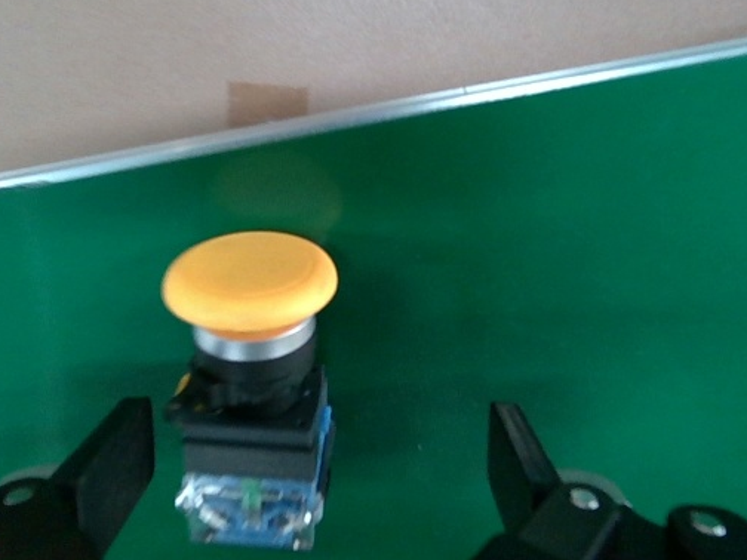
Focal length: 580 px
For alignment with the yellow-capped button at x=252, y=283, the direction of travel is left.
